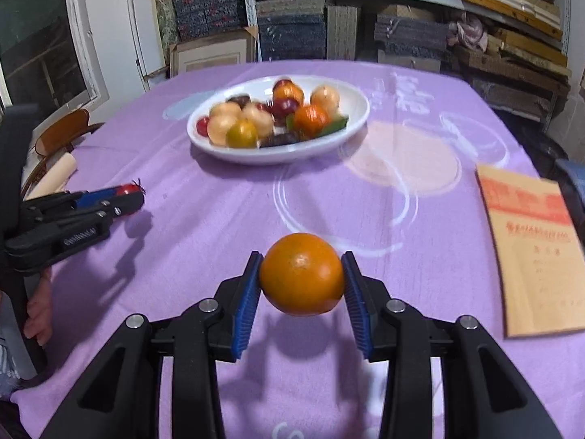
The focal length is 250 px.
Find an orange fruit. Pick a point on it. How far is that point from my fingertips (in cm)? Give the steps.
Where the fingertips would meet: at (302, 266), depth ≈ 12.9 cm
Orange fruit: at (301, 273), depth ≈ 10.1 cm
Forward = object depth - fingertip depth = 10.1 - 12.9 = -2.8 cm
Right of the fingertips ≈ 0.0 cm
Down from the fingertips ≈ -0.5 cm
Total distance = √(forward² + right² + down²) = √((-2.8)² + 0.0² + (-0.5)²) = 2.8 cm
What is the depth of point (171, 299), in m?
0.17
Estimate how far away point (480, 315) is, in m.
0.14
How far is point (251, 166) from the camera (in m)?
0.29
